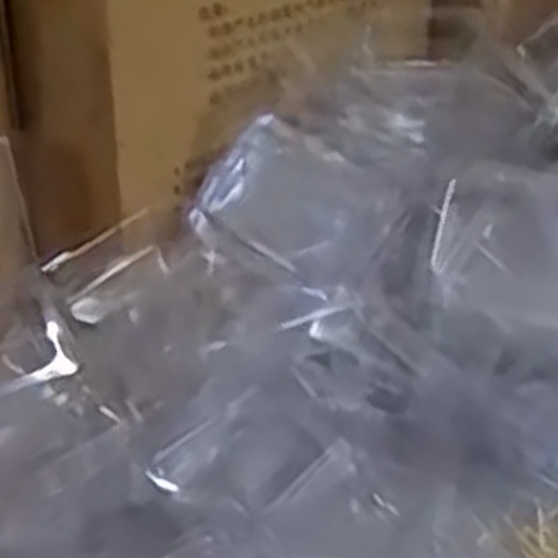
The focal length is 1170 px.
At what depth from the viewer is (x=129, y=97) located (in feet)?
1.93

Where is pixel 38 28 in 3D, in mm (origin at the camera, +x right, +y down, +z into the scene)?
(-125, -130, 599)

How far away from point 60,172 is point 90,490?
0.17 m

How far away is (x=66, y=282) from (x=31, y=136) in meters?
0.10

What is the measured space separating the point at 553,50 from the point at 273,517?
32.3cm

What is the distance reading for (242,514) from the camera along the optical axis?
1.640ft

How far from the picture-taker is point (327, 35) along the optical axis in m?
0.69

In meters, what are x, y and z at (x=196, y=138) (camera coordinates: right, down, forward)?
(-0.045, -0.076, 0.631)

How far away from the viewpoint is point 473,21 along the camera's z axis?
0.73m

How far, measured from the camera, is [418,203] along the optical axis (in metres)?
0.55

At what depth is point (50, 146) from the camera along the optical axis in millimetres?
610

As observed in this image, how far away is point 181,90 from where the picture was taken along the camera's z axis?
61.1 centimetres

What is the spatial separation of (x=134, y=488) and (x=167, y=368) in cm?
5.7

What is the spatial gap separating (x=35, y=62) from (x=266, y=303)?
7.08 inches

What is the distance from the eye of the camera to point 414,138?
57.2 centimetres

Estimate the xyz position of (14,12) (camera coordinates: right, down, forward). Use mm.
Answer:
(-137, -138, 595)

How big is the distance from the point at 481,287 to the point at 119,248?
0.17m

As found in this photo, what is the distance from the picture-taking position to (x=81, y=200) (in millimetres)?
611
